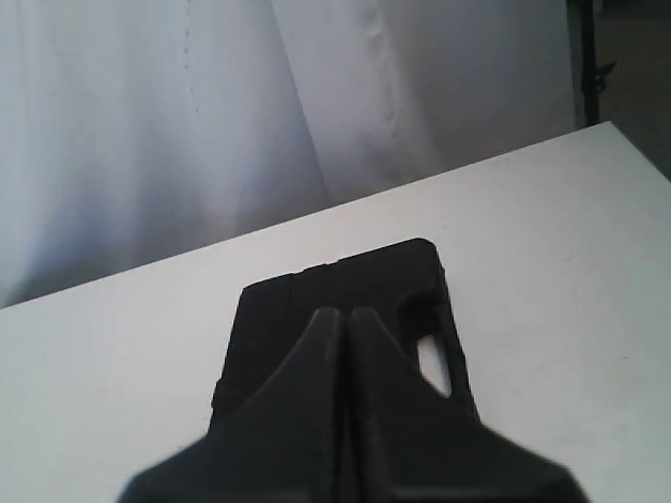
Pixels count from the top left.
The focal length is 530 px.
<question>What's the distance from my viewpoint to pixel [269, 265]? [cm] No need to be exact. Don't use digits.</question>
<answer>Sixty-eight centimetres</answer>
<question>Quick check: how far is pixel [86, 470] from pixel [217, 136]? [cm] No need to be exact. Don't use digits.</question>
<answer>Forty-eight centimetres</answer>
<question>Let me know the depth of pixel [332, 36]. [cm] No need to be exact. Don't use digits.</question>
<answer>Seventy centimetres</answer>
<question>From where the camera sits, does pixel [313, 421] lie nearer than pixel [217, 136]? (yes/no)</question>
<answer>Yes</answer>
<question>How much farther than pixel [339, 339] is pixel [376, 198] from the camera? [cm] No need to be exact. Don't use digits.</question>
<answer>Sixty-one centimetres</answer>
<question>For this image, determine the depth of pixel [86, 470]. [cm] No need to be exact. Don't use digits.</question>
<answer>Fifty-three centimetres</answer>
